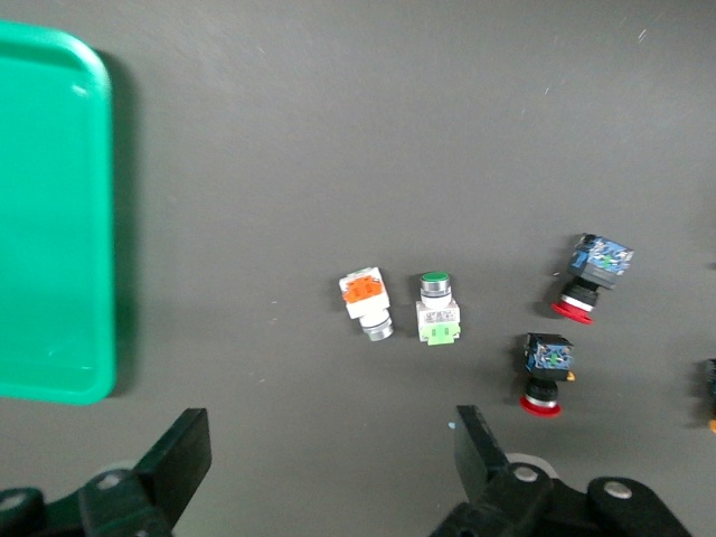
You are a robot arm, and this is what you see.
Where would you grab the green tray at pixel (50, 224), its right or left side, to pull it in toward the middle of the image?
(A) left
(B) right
B
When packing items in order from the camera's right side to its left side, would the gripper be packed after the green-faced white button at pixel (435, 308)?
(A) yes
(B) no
A
